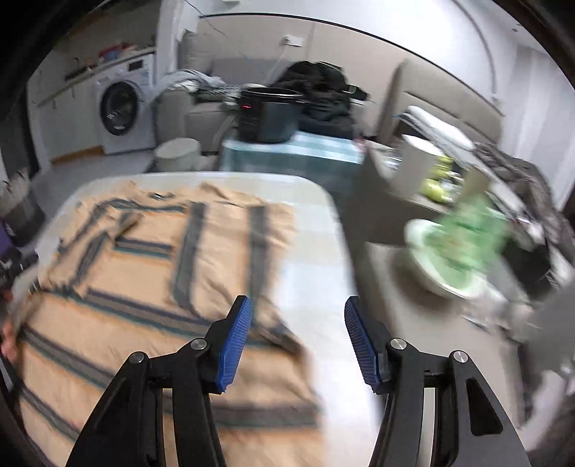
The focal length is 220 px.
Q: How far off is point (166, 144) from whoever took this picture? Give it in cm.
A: Point (166, 144) sits about 117.7 centimetres away.
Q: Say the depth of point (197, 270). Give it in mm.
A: Roughly 292 millimetres.
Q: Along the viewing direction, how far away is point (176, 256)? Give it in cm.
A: I'd say 30.1 centimetres.
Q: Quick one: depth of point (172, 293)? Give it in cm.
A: I'd estimate 26.2 centimetres.
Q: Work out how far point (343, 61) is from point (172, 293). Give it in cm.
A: Just about 241.3 centimetres.
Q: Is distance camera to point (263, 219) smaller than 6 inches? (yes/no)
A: No.
